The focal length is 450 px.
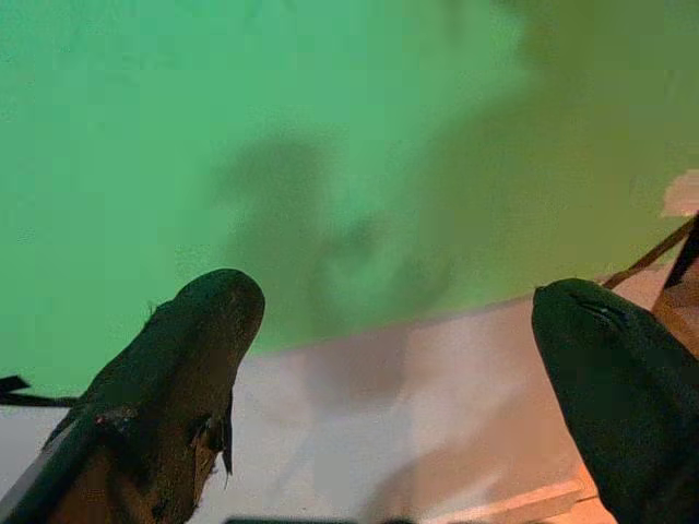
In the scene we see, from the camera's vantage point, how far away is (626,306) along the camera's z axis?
7.9 cm

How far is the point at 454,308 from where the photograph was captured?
1.263ft

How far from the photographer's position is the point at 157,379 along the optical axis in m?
0.063

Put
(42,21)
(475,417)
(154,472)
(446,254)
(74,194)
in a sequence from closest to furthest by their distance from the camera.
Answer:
(154,472) < (42,21) < (74,194) < (446,254) < (475,417)

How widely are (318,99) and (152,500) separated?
223 millimetres

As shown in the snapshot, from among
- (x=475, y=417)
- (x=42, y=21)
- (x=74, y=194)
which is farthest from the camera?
(x=475, y=417)

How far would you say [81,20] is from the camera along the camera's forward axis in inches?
7.94

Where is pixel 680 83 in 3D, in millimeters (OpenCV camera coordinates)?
(214, -116, 290)

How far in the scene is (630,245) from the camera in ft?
1.257

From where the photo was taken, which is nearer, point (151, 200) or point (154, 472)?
point (154, 472)

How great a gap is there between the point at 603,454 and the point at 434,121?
229 millimetres

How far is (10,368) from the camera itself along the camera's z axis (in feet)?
1.058

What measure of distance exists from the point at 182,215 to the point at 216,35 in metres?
0.107

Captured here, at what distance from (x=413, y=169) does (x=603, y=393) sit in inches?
9.03

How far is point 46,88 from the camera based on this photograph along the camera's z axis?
216 mm

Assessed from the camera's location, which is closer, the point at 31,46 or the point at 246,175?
the point at 31,46

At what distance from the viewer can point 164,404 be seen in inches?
2.44

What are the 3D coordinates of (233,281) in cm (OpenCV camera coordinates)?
(-2.5, 0.4, 9.3)

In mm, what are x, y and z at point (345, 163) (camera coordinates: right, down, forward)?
(-5, -60, 275)

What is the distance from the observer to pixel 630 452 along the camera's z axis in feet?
0.217

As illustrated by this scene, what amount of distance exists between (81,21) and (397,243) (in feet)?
0.724

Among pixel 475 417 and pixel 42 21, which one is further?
pixel 475 417
